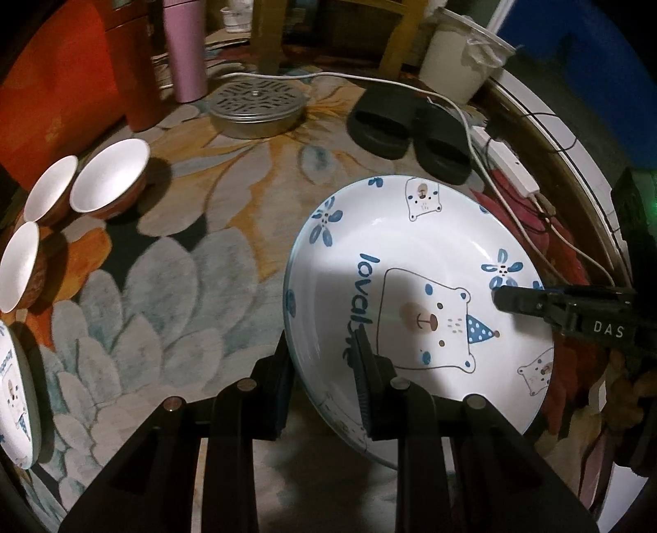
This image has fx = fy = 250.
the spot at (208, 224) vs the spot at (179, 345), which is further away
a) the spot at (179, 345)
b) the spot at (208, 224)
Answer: b
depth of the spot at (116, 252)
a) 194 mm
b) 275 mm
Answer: a
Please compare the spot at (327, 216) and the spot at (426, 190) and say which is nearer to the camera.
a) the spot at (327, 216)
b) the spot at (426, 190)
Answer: a
